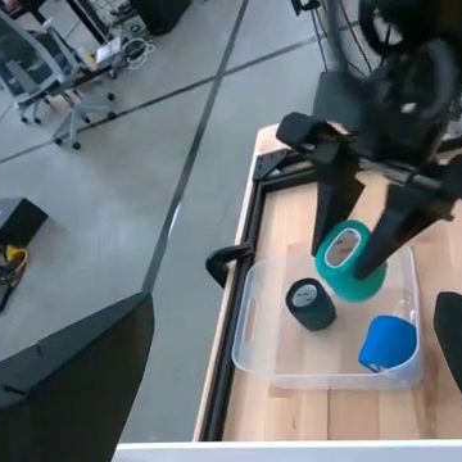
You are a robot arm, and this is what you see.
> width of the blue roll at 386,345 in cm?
Looks like 4.9 cm.
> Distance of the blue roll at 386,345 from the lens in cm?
About 41.7 cm from the camera.
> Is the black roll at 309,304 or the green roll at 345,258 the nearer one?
Should be the green roll.
